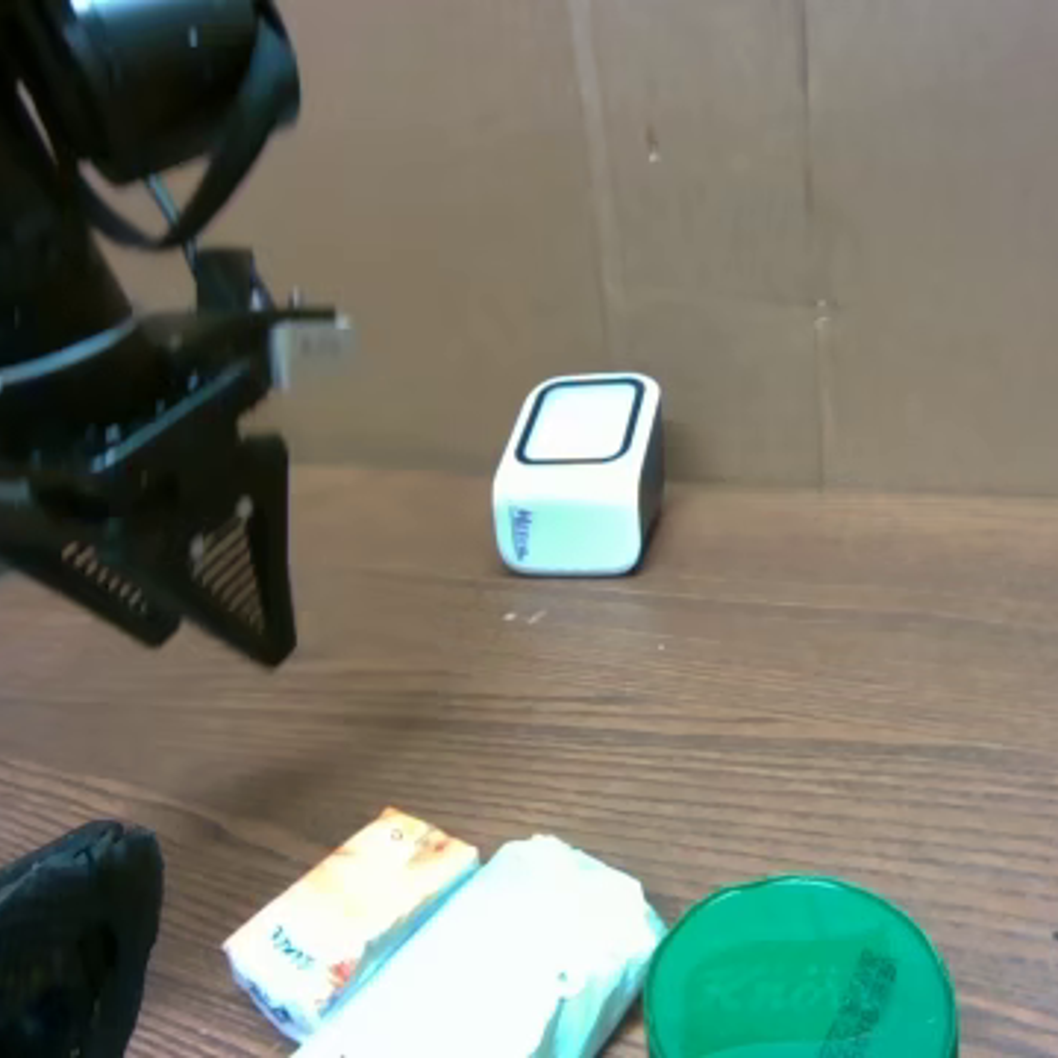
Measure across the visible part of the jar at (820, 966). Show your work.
Real size ≈ 6.2 cm
Edges: (653, 966), (944, 966)
Size in pixels = 944 - 653 = 291 px
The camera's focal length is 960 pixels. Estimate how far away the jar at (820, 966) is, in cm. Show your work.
Distance from the camera = focal length · real size / size in pixels = 960 · 6.2 / 291 = 20.5 cm
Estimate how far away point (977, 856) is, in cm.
33.5
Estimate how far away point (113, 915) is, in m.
0.088
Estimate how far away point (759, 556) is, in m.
0.562
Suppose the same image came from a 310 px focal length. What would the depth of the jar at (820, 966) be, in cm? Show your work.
Distance from the camera = focal length · real size / size in pixels = 310 · 6.2 / 291 = 6.6 cm
